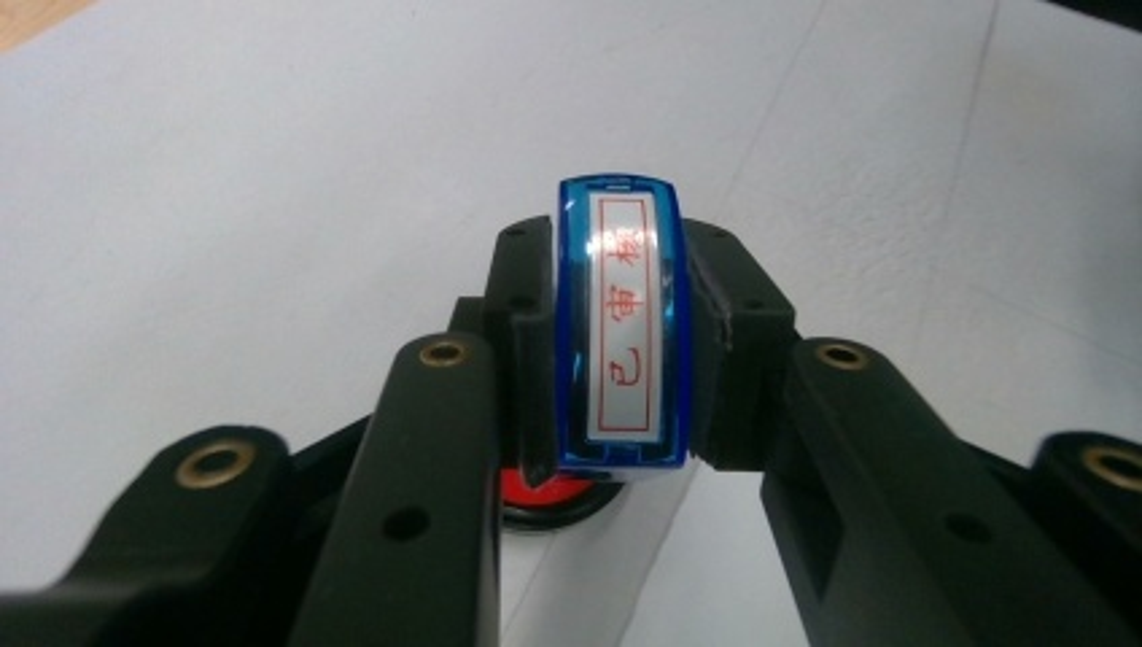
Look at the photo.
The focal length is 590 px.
<question>For a two-finger grasp, how wide is the white label? Answer in mm. No need to be exact. Digits only.</question>
<answer>11</answer>
<question>Sanity check: how long is the white label really? Answer in mm. No need to be exact. Digits only.</question>
<answer>44</answer>
